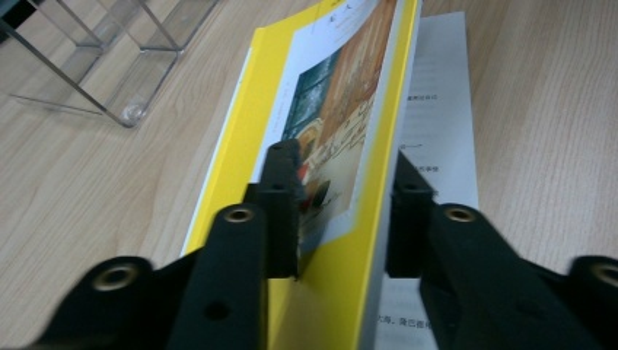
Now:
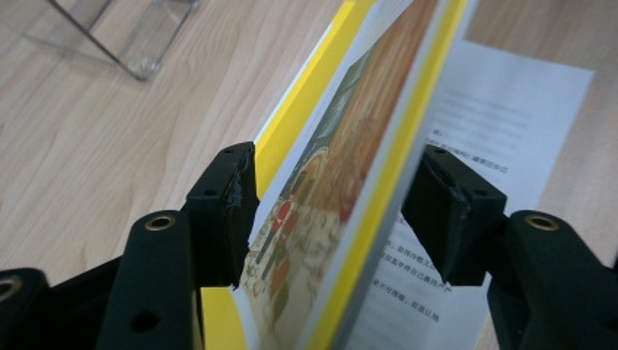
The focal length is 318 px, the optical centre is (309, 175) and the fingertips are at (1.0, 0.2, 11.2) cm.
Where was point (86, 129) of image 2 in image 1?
[70, 180]
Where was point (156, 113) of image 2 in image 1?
[143, 158]
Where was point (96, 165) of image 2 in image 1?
[79, 217]
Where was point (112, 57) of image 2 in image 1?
[100, 107]
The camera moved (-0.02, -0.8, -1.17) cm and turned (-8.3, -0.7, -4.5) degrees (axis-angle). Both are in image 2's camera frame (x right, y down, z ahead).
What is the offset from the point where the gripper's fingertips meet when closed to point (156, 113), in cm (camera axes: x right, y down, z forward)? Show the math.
Same point in image 1: (143, 158)
Lens distortion: small
With the camera's turn undone = (143, 158) rotated by (8.3, 0.7, 4.5) degrees = (148, 98)
Shift in y = 98 - 113 = -15 px
Pixels from centre = 98 - 175 = -77 px
Depth = (focal length × move down - pixels from centre × move ahead) / shift = (318 × (-0.8) - (-77) × (-1.17)) / (-15) = (-254.4 - 90.09) / (-15) = -344.49 / (-15) = 23.0 cm
Right of the camera = (x - centre x) × depth / focal length = (156 - 309) × 23.0 / 318 = -11.1 cm
Down from the camera = (y - centre y) × depth / focal length = (113 - 175) × 23.0 / 318 = -4.5 cm
From the fingertips = (right, down, depth) - fingertips = (-11.1, -4.5, 23.0) - (1.0, 0.2, 11.2) = (-12.1, -4.7, 11.8) cm
Between the fingers? no
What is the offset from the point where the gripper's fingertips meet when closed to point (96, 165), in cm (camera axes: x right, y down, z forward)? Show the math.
Same point in image 1: (79, 217)
Lens distortion: small
With the camera's turn undone = (79, 217) rotated by (8.3, 0.7, 4.5) degrees = (85, 153)
Shift in y = 153 - 165 = -12 px
Pixels from centre = 153 - 175 = -22 px
Depth = (focal length × move down - pixels from centre × move ahead) / shift = (318 × (-0.8) - (-22) × (-1.17)) / (-12) = (-254.4 - 25.74) / (-12) = -280.14 / (-12) = 23.3 cm
Right of the camera = (x - centre x) × depth / focal length = (96 - 309) × 23.3 / 318 = -15.6 cm
Down from the camera = (y - centre y) × depth / focal length = (165 - 175) × 23.3 / 318 = -0.7 cm
From the fingertips = (right, down, depth) - fingertips = (-15.6, -0.7, 23.3) - (1.0, 0.2, 11.2) = (-16.6, -0.9, 12.1) cm
Between the fingers? no
